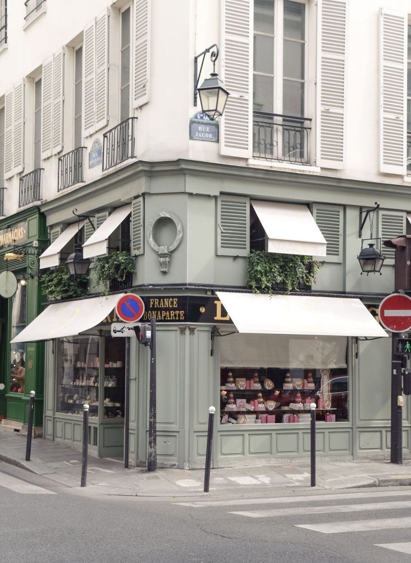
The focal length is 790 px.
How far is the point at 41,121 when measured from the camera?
18062mm

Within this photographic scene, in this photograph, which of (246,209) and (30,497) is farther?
(246,209)

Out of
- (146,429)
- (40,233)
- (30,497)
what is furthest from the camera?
(40,233)

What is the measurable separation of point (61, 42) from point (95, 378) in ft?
24.3

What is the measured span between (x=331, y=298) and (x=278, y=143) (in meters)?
2.93

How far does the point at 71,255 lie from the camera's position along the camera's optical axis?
50.6ft

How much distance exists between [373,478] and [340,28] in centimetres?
797

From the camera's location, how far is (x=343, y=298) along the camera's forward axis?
1414cm

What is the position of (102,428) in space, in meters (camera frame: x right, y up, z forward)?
(-1.91, -2.73, 14.59)

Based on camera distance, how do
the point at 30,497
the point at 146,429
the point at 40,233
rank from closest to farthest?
the point at 30,497 < the point at 146,429 < the point at 40,233

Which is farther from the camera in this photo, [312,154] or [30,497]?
[312,154]

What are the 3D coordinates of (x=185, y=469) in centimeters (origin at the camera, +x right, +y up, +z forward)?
(-32, -304, 1273)

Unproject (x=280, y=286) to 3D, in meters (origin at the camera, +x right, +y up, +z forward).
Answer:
(1.30, -0.09, 13.70)

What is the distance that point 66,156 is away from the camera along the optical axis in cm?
1647

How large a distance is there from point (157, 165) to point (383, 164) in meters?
4.34

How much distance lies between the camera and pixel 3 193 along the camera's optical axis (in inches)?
791

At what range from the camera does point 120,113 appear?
1473cm

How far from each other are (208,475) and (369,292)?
16.8 ft

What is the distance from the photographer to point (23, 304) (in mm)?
18531

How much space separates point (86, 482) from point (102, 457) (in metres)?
2.68

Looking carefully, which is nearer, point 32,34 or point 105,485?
point 105,485

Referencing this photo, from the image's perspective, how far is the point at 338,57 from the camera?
14.3 meters

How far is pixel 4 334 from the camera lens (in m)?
20.3
